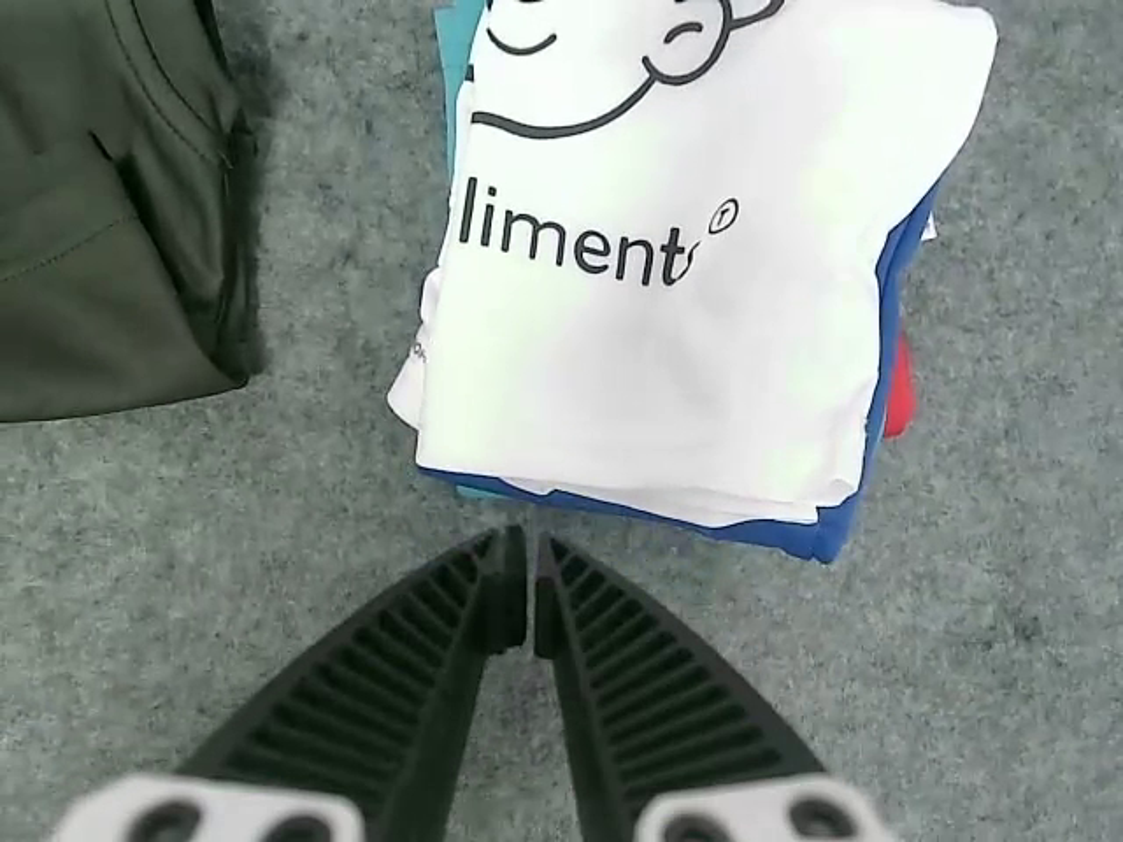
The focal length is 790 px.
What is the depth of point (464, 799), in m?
0.27
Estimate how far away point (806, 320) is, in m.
0.22
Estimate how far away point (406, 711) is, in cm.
9.1
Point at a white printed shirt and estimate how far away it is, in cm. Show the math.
Location: (693, 264)
Endpoints: (449, 193), (900, 285)
Span in the image = √((900 - 449)² + (285 - 193)²) = 460 px
Physical span ≈ 13.4 cm
Distance = focal length × physical span / span in the image = 790 × 13.4 / 460 = 23.0 cm
